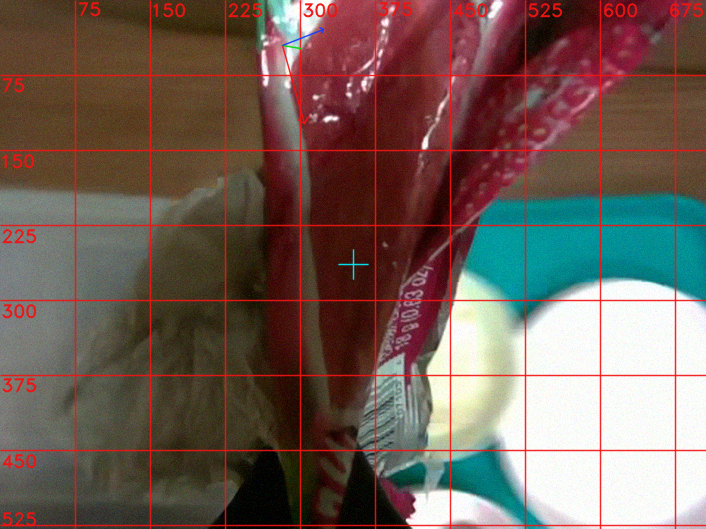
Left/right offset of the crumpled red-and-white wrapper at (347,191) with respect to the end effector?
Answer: 0.7cm right
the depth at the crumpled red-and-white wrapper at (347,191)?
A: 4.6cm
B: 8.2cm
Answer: B
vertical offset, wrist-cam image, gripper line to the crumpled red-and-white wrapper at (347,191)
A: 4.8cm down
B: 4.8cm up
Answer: B
